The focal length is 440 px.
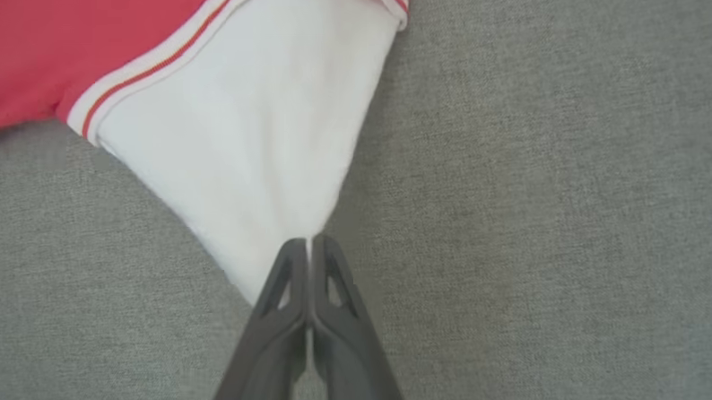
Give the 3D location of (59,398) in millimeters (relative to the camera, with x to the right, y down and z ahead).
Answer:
(-133, 89, 180)

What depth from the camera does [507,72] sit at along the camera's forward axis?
0.580 feet

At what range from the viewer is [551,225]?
16.3 centimetres

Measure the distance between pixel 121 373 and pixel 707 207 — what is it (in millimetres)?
233

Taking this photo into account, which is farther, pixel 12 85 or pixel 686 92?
pixel 12 85

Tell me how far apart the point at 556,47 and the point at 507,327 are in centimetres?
10.7

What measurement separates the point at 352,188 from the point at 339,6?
0.068 m

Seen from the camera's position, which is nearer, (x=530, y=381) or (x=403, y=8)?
(x=530, y=381)

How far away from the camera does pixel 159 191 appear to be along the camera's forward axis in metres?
0.164

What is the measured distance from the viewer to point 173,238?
18.4cm

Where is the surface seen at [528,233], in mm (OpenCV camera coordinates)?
(63, 12, 164)

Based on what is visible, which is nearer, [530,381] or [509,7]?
[530,381]

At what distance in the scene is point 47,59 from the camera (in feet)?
0.643

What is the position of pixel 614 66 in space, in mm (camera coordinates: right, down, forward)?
(95, -49, 171)

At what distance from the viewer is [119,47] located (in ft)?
0.611

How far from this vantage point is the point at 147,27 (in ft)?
0.613

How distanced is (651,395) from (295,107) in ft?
0.515

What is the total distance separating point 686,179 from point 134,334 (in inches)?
8.64

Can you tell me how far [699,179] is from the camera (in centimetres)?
15.9

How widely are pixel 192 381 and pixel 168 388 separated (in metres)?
0.012

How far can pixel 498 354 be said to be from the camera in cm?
15.8
